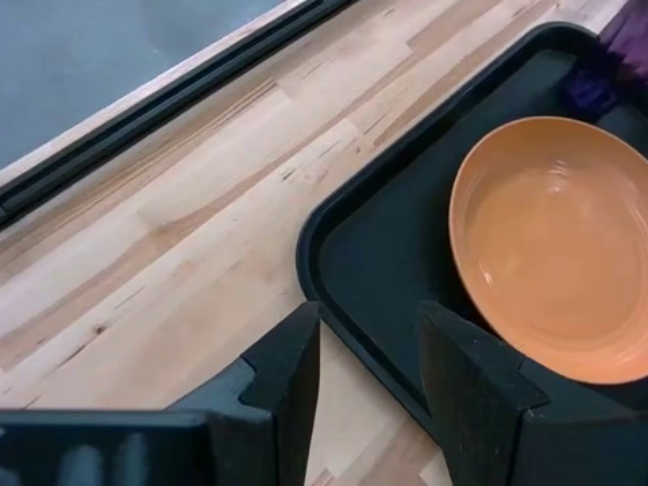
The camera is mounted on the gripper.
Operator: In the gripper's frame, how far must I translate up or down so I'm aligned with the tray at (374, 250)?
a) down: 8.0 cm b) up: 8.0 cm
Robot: a
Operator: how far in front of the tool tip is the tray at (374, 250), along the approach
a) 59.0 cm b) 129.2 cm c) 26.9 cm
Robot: c
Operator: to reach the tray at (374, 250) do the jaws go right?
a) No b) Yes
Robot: b
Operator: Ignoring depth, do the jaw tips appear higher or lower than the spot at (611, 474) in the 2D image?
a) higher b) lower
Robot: a
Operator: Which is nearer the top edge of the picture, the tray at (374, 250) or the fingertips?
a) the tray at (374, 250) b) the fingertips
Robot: a
